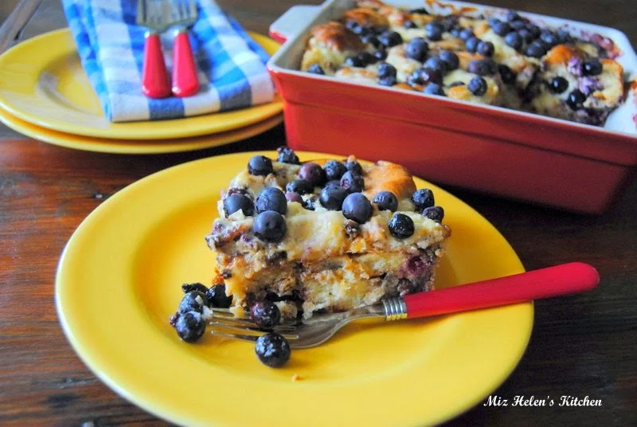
How far are the baking dish handle near [292, 21] and the red fork handle near [505, 291] from each other? Measure in inches.
Answer:
12 inches.
So how long's the silver fork near [422, 303]? Measure in inches.
Answer:
8 inches.
how long is the thing, the red fork handle near [505, 291]
Measure in inches.
Answer:
4 inches.
How long is it, the blueberry bread bake near [326, 233]? Measure in inches.
Answer:
5 inches.
